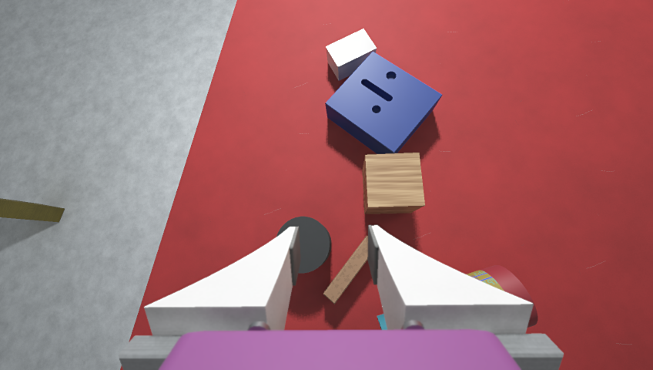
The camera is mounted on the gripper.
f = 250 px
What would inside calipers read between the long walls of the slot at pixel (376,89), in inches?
0.3
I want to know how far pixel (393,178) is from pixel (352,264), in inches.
3.4
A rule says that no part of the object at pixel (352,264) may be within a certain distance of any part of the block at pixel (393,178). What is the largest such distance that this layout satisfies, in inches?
0.9
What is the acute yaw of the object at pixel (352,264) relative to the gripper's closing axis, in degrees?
50
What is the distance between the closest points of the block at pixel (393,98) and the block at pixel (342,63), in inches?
0.2
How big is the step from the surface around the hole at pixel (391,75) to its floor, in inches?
0.2
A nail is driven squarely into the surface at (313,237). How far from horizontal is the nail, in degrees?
90
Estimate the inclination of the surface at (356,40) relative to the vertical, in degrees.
90
